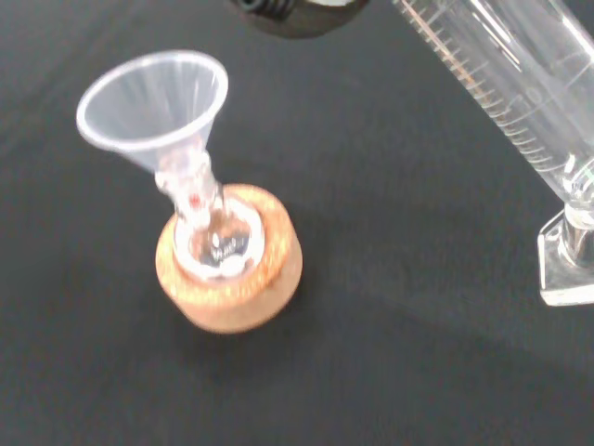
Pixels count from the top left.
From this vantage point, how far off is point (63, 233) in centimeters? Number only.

39.0

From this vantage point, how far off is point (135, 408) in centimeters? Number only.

30.5

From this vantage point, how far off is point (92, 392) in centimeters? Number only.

31.6

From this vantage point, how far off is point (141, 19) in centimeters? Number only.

52.6

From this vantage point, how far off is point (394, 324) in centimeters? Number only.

30.1

